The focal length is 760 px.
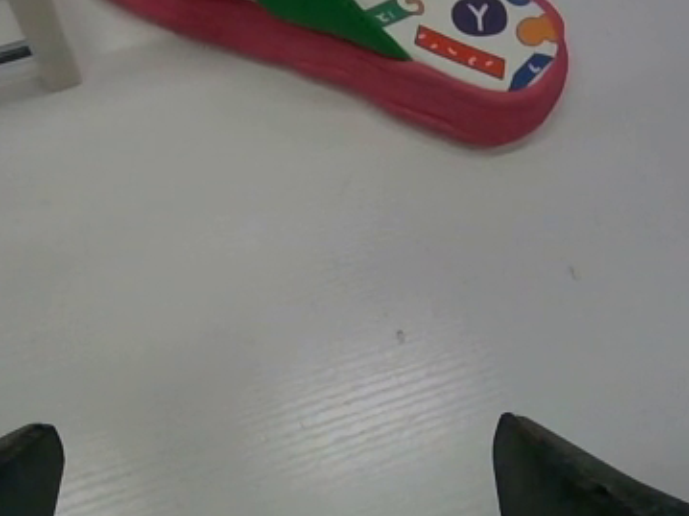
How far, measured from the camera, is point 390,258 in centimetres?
36.5

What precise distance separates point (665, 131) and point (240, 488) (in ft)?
0.921

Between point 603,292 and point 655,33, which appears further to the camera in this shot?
point 655,33

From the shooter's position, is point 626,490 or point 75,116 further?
point 75,116

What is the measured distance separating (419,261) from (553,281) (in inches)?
2.58

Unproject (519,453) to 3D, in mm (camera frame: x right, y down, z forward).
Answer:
(31, 35, 133)

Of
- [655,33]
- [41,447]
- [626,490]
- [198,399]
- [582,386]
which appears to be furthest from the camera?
[655,33]

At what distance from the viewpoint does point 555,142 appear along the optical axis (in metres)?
0.398

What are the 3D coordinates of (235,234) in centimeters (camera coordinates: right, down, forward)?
(-5.2, -1.0, 36.0)

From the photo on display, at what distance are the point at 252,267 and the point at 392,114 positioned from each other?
0.108 metres

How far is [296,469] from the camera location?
1.066ft

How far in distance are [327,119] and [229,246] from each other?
83mm

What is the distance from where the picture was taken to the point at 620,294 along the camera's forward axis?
1.223ft

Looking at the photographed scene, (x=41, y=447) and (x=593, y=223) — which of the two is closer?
(x=41, y=447)

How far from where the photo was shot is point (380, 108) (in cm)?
39.3

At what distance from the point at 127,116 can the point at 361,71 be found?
0.379 ft

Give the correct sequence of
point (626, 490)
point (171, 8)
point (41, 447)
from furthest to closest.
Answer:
1. point (171, 8)
2. point (41, 447)
3. point (626, 490)

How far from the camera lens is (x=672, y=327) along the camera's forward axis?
0.370 metres

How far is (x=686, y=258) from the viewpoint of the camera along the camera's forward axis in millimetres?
384

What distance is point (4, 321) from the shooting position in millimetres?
332

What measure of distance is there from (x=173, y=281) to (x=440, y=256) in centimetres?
12.7

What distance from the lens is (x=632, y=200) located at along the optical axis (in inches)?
15.43

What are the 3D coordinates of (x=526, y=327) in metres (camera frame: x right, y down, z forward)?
(0.086, 0.033, 0.361)
